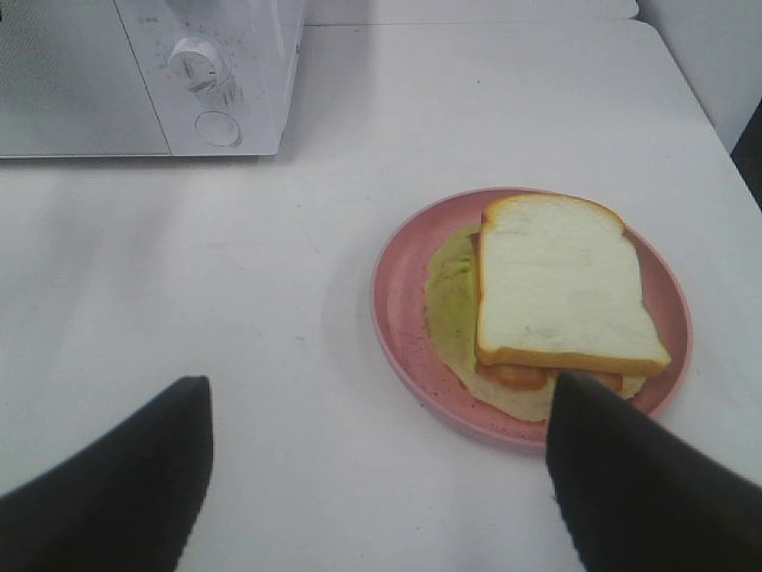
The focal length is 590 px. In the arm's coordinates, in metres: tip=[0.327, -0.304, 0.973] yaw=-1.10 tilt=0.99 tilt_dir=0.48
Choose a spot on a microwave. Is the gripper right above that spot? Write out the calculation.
Microwave: at (239, 72)
Where the gripper would land: below the image
Gap right in the image ≈ -0.104 m
Gap up in the image ≈ 0.340 m
Image right, in the arm's axes = (cos(yaw), sin(yaw)) = (cos(-1.10), sin(-1.10)) = (0.454, -0.891)
Image up, in the arm's axes = (-sin(yaw), cos(yaw)) = (0.891, 0.454)
Move = gap right × image right + gap up × image up = -0.104 × (0.454, -0.891) + 0.340 × (0.891, 0.454) = (0.256, 0.247) m
Target = tip + move = (0.327, -0.304) + (0.256, 0.247) = (0.583, -0.057) m
Length of the move = √(0.256² + 0.247²) = 0.356 m
Lined up (within 0.02 m)? 0.356 ≥ 0.02, so no
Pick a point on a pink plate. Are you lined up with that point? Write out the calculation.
Pink plate: at (399, 299)
Where the gripper would land: below the image
Gap right in the image ≈ 0.018 m
Gap up in the image ≈ 0.185 m
Image right, in the arm's axes = (cos(yaw), sin(yaw)) = (cos(-1.10), sin(-1.10)) = (0.454, -0.891)
Image up, in the arm's axes = (-sin(yaw), cos(yaw)) = (0.891, 0.454)
Move = gap right × image right + gap up × image up = 0.018 × (0.454, -0.891) + 0.185 × (0.891, 0.454) = (0.173, 0.068) m
Target = tip + move = (0.327, -0.304) + (0.173, 0.068) = (0.500, -0.236) m
Length of the move = √(0.173² + 0.068²) = 0.186 m
Lined up (within 0.02 m)? 0.186 ≥ 0.02, so no
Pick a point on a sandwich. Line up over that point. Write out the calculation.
Sandwich: at (560, 287)
Where the gripper would land: below the image
Gap right in the image ≈ 0.117 m
Gap up in the image ≈ 0.164 m
Image right, in the arm's axes = (cos(yaw), sin(yaw)) = (cos(-1.10), sin(-1.10)) = (0.454, -0.891)
Image up, in the arm's axes = (-sin(yaw), cos(yaw)) = (0.891, 0.454)
Move = gap right × image right + gap up × image up = 0.117 × (0.454, -0.891) + 0.164 × (0.891, 0.454) = (0.199, -0.030) m
Target = tip + move = (0.327, -0.304) + (0.199, -0.030) = (0.526, -0.334) m
Length of the move = √(0.199² + (-0.030)²) = 0.201 m
Lined up before the move (within 0.02 m)? 0.201 ≥ 0.02, so no
